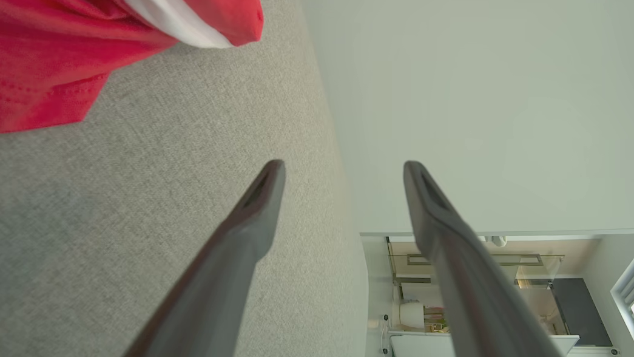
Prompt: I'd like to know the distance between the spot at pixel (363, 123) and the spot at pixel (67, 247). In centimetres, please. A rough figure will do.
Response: about 74 centimetres

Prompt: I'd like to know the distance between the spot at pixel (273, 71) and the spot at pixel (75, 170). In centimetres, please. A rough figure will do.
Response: about 16 centimetres

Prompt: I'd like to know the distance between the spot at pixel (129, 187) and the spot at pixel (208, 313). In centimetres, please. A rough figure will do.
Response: about 9 centimetres

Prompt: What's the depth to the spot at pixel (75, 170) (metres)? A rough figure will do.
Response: about 0.11 metres

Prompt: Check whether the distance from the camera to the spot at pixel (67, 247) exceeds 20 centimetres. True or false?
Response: false

